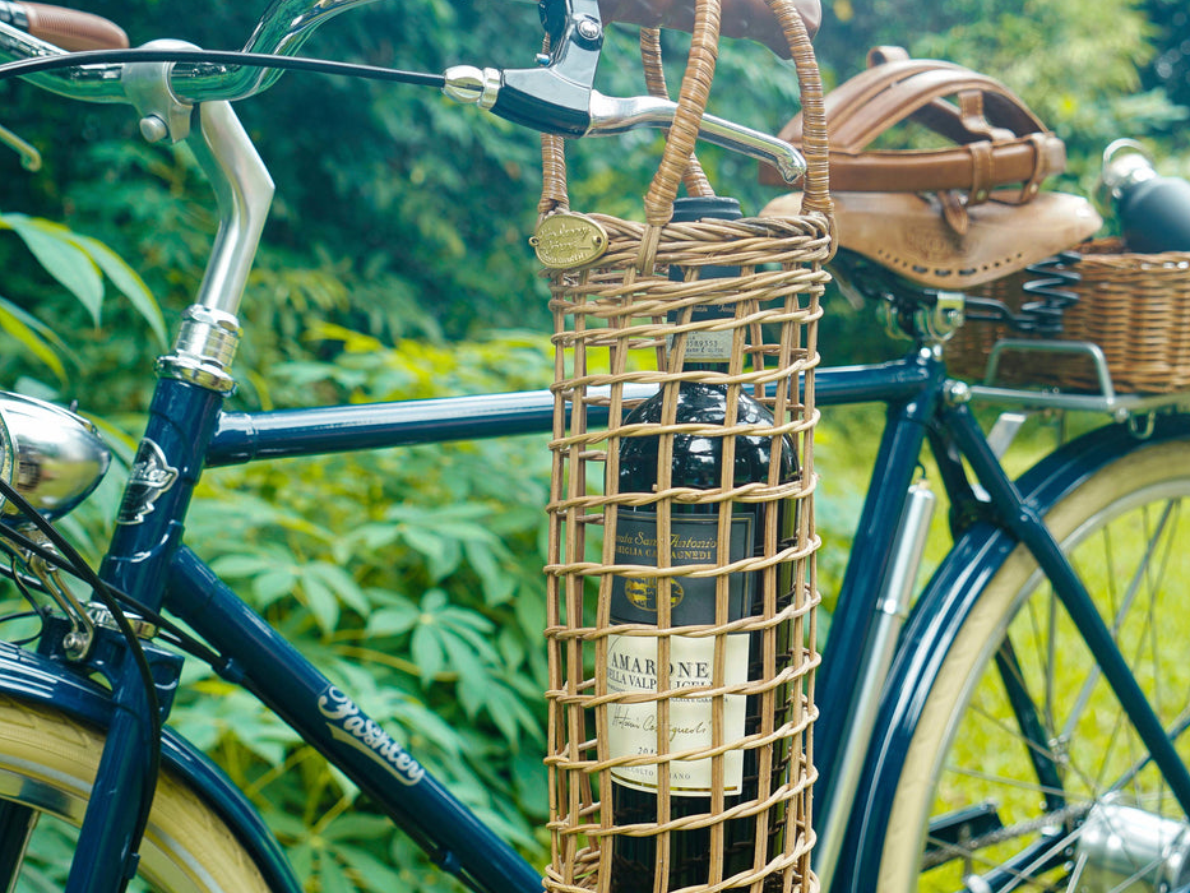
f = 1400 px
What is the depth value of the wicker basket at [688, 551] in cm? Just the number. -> 61.5
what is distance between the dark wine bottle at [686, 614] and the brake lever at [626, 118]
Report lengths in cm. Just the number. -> 21.5
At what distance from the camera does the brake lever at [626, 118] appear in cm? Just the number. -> 58.7
